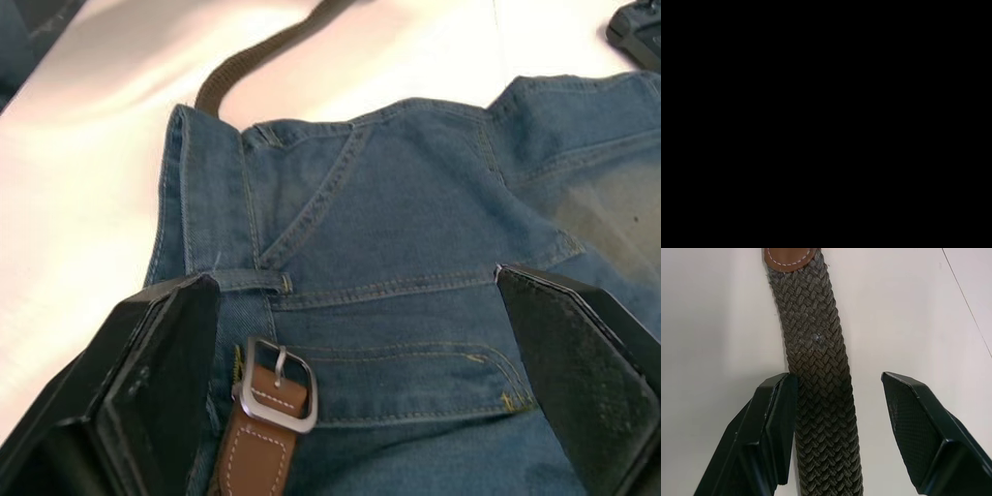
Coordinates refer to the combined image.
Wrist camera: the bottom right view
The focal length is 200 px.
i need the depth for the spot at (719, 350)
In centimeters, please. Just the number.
10
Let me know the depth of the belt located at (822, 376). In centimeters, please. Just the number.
10
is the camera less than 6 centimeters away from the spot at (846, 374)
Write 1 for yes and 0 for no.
0
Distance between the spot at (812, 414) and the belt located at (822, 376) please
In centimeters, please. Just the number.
2
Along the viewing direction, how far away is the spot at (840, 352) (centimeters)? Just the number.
10
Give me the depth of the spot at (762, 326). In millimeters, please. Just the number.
109
